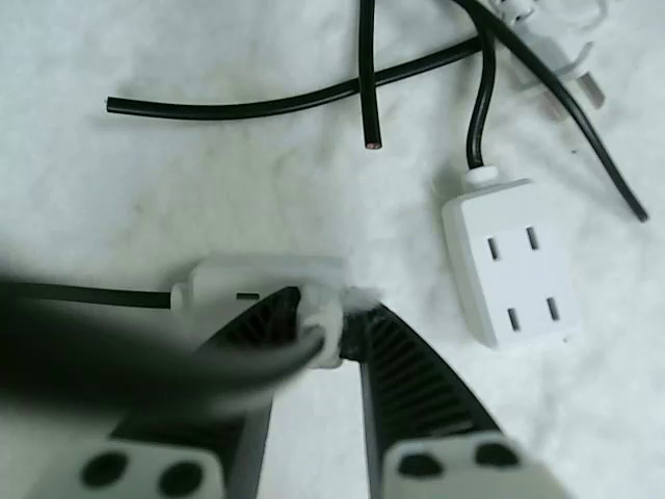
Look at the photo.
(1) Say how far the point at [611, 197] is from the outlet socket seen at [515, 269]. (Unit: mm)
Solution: 37mm.
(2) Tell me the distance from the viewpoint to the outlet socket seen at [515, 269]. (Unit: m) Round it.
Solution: 0.12m.
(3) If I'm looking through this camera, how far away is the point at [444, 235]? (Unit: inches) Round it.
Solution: 5in.
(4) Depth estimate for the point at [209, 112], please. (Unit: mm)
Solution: 131mm.
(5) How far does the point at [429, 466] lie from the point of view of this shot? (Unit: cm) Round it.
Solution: 7cm.
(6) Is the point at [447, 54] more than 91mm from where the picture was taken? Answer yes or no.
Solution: Yes.
